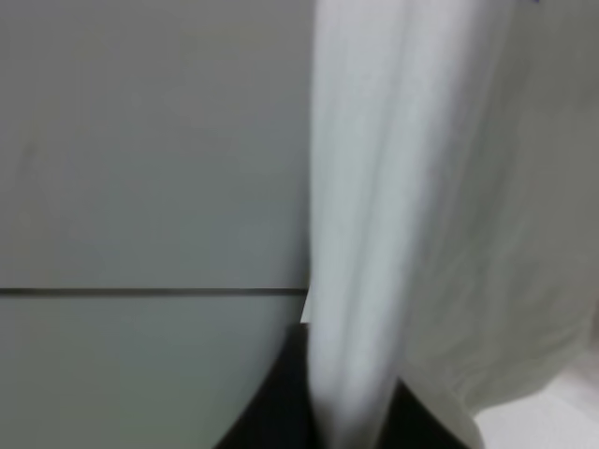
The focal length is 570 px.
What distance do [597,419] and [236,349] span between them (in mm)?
247

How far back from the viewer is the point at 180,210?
1.190 ft

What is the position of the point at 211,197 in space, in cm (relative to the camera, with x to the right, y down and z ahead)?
(-5.7, -1.5, 37.3)

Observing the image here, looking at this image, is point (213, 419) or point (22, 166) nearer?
point (22, 166)

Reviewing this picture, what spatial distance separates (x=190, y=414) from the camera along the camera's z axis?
0.417 m

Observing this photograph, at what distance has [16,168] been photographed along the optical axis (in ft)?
1.036

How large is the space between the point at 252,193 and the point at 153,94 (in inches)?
3.66

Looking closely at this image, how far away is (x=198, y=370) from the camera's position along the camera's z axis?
411 millimetres

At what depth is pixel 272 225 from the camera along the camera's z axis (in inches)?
16.12

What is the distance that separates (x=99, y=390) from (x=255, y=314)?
116mm

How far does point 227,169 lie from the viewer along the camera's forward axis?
0.375 meters

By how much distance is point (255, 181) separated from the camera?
390mm

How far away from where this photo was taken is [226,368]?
42.5cm

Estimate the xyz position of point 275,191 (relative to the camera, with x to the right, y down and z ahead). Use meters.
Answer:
(-0.016, -0.021, 0.402)

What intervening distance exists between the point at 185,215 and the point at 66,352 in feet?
0.359

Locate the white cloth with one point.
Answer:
(365, 235)
